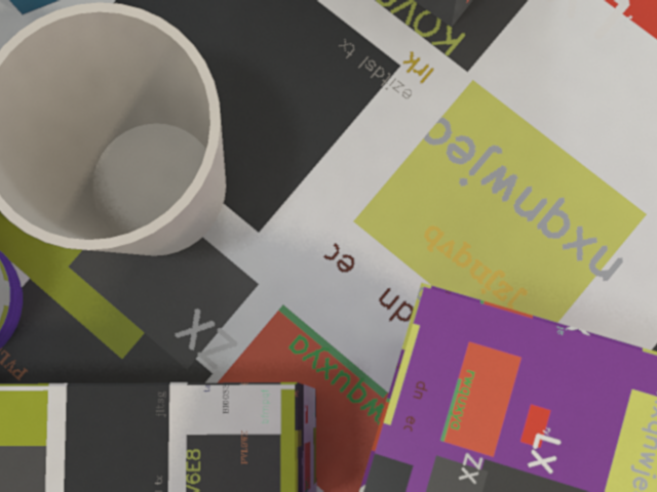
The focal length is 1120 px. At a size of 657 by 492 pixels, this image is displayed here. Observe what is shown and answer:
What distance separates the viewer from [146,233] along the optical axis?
0.33 metres

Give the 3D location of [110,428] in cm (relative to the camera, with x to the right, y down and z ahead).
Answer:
(-6.4, 5.4, 32.7)

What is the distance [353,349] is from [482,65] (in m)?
0.12

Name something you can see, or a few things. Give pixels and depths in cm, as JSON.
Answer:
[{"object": "cup", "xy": [102, 132], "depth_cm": 42.0}]

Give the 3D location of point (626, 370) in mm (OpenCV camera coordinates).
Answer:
(62, 26, 236)

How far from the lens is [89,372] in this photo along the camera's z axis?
42.2cm

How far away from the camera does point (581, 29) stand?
17.03 inches

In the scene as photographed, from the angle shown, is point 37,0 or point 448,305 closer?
point 448,305

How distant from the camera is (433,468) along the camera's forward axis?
0.23m

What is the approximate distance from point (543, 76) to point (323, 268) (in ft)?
0.37

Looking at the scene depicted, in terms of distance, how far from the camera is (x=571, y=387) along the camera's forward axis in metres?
0.24

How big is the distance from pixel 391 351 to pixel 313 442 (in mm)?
46

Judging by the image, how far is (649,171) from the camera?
0.42 m

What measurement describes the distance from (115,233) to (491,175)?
144mm

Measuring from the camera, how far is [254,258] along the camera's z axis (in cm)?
42.5

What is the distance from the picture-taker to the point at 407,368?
238mm
